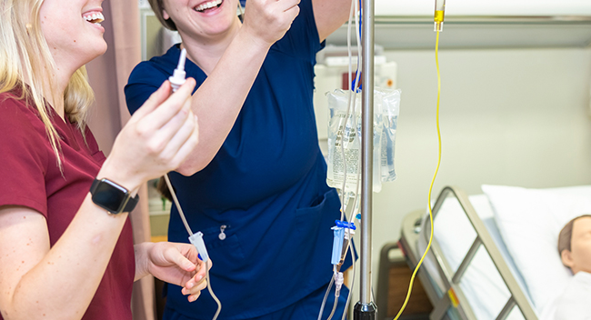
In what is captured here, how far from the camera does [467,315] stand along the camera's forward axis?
2.19 meters

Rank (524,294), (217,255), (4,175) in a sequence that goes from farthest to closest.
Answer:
(524,294) → (217,255) → (4,175)

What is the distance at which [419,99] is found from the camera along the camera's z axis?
282 cm

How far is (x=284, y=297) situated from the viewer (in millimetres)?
1466

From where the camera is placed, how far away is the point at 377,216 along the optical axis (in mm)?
2880

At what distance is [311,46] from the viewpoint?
1495 millimetres

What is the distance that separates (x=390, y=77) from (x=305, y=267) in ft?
4.00

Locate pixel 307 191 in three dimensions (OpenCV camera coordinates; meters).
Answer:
(0.03, 0.08, 1.50)

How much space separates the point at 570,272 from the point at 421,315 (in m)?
0.69

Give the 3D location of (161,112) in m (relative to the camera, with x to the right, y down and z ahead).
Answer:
(-0.16, -0.06, 0.71)

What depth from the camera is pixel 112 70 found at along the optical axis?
6.13 ft

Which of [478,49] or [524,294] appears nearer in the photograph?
[524,294]

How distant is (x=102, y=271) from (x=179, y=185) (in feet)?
2.20

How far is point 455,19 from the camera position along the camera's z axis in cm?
256

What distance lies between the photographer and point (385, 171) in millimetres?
1250

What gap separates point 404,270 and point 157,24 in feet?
5.05

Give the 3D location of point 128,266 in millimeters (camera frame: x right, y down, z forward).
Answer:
(-309, 197, 1127)

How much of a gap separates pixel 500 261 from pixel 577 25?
136 centimetres

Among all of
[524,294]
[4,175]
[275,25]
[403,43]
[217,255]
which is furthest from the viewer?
[403,43]

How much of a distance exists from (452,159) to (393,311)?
2.54 feet

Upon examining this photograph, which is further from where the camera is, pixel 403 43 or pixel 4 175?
pixel 403 43

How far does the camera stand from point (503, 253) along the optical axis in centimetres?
251
